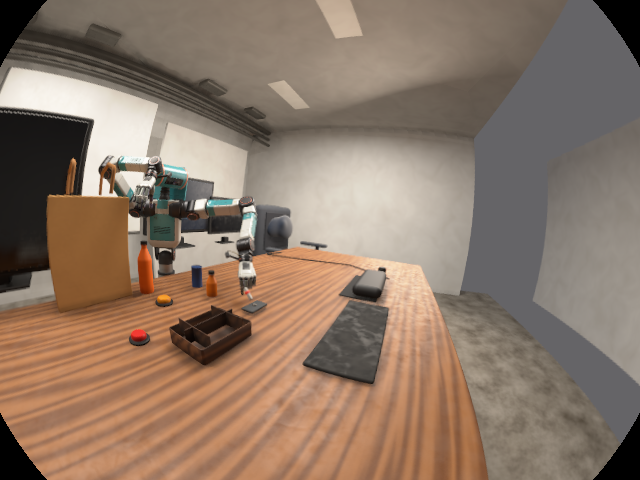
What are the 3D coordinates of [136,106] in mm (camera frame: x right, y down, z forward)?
(-2320, -1688, 1703)

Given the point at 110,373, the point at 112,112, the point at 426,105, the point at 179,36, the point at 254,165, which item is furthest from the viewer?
the point at 254,165

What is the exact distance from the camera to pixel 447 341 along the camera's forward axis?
0.67m

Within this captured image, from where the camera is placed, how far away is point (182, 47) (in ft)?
4.69

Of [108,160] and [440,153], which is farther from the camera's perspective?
[440,153]

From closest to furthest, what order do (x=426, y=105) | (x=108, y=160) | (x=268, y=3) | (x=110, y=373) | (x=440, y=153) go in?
(x=110, y=373), (x=108, y=160), (x=268, y=3), (x=426, y=105), (x=440, y=153)

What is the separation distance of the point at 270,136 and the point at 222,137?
3.807 ft

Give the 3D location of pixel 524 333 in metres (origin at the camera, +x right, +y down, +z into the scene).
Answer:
(2.724, 1.246, 1.817)

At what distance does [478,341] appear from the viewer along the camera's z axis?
184.1 cm

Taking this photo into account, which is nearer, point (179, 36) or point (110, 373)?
point (110, 373)

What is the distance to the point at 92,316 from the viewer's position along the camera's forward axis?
44.9cm

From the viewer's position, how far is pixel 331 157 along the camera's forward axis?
4.16 meters

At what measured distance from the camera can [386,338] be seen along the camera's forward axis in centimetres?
71.0

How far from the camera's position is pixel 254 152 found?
4798 mm

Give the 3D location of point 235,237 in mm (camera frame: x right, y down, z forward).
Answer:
(-1681, -50, 4144)

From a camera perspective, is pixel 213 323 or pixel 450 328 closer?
pixel 213 323

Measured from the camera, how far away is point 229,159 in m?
3.62

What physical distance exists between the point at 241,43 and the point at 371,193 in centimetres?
322.6

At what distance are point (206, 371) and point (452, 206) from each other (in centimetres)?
411.9

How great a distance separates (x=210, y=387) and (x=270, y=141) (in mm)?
5062

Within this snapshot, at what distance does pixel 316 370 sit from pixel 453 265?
3850 millimetres

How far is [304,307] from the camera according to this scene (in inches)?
36.81

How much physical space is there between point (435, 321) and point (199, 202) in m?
1.39
